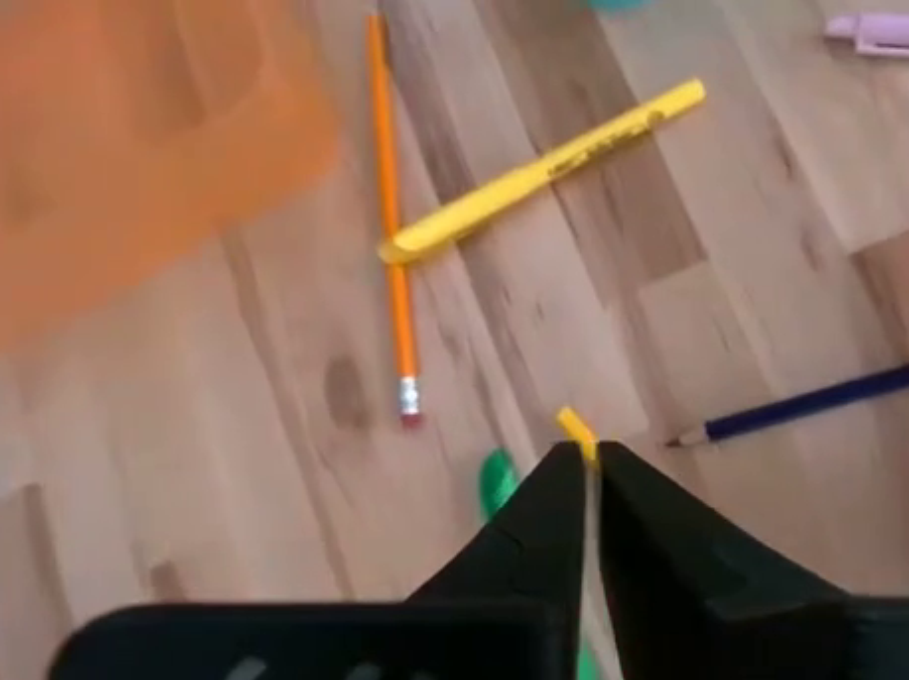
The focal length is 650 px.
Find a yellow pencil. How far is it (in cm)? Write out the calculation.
Pixel: (425, 236)
Edges: (382, 258), (704, 91)
Span in the image = √((704 − 382)² + (258 − 91)²) = 363 px
Real span ≈ 13.9 cm
Distance = focal length × real span ÷ span in the image = 650 × 13.9 ÷ 363 = 24.9 cm
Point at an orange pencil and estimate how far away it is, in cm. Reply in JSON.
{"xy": [376, 32], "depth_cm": 27.6}
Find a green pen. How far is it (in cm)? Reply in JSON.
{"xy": [501, 474], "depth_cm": 23.9}
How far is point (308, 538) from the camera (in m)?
0.26
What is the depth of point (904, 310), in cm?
22.3
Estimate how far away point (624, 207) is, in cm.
24.9
